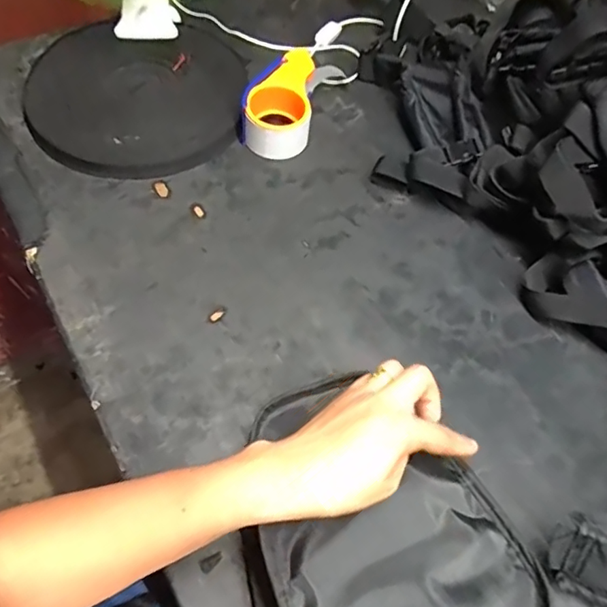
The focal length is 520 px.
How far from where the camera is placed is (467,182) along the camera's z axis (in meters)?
0.602

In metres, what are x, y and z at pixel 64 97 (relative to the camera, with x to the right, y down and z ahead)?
(-0.299, -0.257, 0.649)

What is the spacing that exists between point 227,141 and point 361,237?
0.212 m

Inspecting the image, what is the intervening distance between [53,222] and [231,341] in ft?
0.822

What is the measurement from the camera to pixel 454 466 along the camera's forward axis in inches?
15.52

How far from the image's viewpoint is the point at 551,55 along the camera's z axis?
503mm

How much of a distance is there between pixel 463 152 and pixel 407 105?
4.84 inches

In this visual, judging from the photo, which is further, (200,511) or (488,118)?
(488,118)

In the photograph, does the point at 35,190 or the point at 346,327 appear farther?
the point at 35,190

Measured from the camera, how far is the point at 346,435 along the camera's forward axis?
32.2 cm

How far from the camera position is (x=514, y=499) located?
1.423 feet

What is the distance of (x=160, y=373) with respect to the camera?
1.559 feet

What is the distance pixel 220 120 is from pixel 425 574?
1.800ft

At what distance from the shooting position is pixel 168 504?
0.308 meters

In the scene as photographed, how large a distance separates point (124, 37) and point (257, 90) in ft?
0.789

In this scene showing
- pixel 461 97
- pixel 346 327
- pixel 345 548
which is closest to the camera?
pixel 345 548

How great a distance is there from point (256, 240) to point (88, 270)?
0.178 m

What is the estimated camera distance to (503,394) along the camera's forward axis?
0.492 m

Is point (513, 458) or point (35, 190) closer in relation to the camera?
point (513, 458)

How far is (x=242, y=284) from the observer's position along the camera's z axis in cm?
53.8

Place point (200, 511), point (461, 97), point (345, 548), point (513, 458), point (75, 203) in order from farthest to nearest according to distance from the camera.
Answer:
1. point (461, 97)
2. point (75, 203)
3. point (513, 458)
4. point (345, 548)
5. point (200, 511)

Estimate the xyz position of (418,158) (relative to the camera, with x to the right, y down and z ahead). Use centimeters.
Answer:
(13.3, -16.8, 60.0)

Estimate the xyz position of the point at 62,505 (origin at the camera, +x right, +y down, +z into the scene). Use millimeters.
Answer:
(-149, 125, 321)
